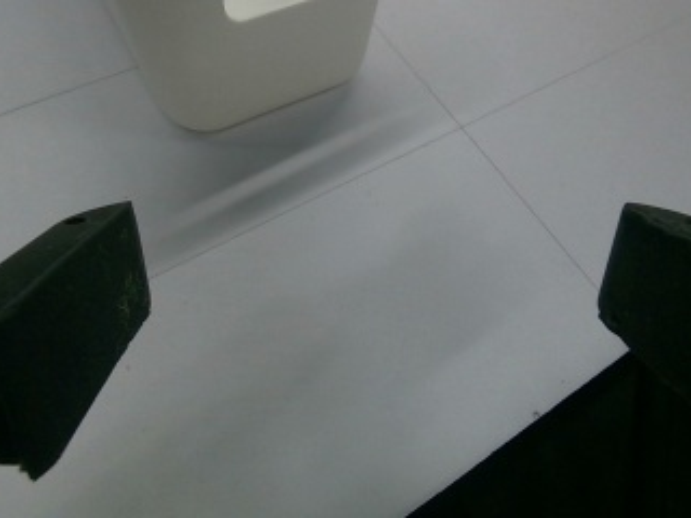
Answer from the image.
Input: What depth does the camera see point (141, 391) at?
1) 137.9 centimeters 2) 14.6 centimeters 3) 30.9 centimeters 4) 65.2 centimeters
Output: 2
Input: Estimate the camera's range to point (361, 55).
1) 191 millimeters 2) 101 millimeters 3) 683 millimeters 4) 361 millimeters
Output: 1
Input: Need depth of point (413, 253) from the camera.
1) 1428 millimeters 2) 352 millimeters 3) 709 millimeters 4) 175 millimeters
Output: 4
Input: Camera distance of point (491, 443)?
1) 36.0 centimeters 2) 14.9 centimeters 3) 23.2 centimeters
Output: 2
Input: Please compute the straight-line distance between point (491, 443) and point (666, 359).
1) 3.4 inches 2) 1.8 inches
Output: 1
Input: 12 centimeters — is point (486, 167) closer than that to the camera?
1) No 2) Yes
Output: 1
